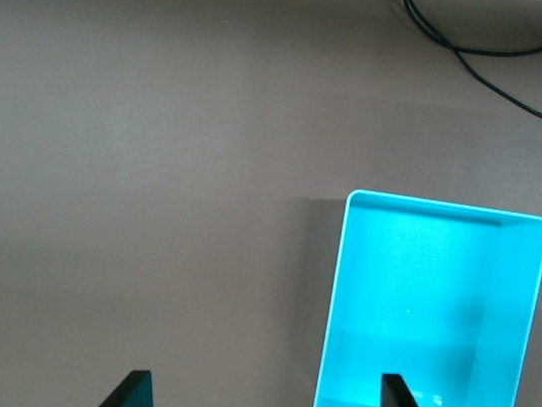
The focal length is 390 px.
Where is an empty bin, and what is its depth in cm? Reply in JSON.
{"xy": [424, 307], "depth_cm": 55.1}
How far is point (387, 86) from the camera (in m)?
0.529
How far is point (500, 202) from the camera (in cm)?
53.7
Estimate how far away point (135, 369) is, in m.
0.576
